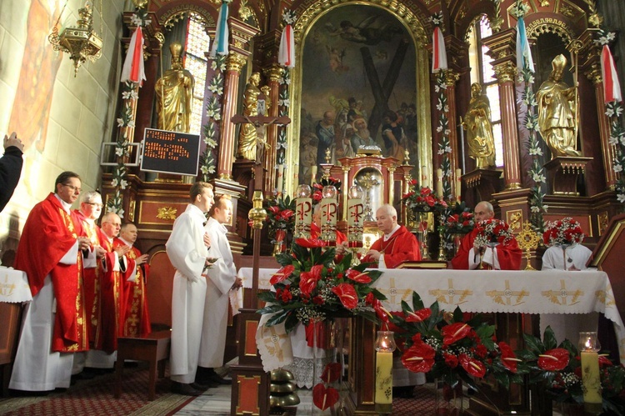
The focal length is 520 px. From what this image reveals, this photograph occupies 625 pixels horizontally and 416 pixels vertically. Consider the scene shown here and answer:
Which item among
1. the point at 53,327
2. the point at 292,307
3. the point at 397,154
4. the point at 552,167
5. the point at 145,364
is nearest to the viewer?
the point at 292,307

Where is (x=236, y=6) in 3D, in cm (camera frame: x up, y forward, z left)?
(360, 927, 136)

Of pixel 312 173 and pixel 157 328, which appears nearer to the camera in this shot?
pixel 157 328

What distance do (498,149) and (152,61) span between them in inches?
251

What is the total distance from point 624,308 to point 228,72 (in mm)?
6806

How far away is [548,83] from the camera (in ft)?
28.4

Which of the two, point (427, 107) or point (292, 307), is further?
point (427, 107)

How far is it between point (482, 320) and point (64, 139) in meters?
5.38

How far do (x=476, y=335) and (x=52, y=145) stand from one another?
5311 mm

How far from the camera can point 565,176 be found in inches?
328

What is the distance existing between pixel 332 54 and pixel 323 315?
826 cm

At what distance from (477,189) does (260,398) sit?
665cm

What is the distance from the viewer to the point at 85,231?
5.20 metres

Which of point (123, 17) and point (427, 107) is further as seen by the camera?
point (427, 107)

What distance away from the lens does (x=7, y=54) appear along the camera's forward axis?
5.14 meters

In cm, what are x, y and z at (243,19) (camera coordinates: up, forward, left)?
(335, 923, 122)

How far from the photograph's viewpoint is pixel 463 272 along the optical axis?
371 centimetres

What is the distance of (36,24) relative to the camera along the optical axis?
5668mm

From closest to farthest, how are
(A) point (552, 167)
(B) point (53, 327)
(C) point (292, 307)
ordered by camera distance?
(C) point (292, 307) → (B) point (53, 327) → (A) point (552, 167)

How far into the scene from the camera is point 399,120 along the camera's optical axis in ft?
33.2

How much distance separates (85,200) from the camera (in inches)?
221

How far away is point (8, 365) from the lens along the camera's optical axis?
4.38 meters

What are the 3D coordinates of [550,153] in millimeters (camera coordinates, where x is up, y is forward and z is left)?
(951, 9109, -4176)
